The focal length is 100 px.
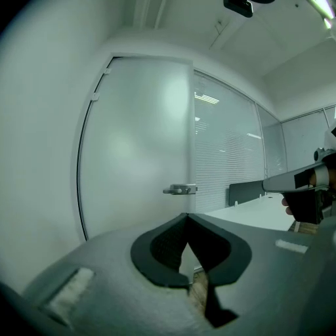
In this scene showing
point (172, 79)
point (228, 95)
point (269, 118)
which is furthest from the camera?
point (269, 118)

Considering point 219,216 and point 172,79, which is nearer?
point 219,216

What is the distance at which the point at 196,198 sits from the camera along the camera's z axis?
815 mm

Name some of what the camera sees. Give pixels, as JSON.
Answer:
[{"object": "handle", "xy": [180, 190]}]

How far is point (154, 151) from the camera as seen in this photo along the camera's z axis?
754mm

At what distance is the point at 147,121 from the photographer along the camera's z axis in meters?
0.747

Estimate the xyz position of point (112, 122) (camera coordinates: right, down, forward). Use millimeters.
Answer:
(-435, -341, 684)

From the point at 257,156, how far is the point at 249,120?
0.561m

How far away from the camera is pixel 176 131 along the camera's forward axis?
2.621ft

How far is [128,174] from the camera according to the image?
0.703 m

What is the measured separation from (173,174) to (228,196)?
659 millimetres

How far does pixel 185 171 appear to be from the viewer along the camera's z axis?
804mm

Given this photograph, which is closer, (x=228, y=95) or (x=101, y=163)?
(x=101, y=163)

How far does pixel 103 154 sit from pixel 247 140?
1.555 m

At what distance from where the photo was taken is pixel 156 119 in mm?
765

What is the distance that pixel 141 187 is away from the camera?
721 millimetres

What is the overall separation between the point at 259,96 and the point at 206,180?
2188 millimetres

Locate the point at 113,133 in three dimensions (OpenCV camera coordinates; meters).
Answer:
(-0.407, -0.256, 0.687)
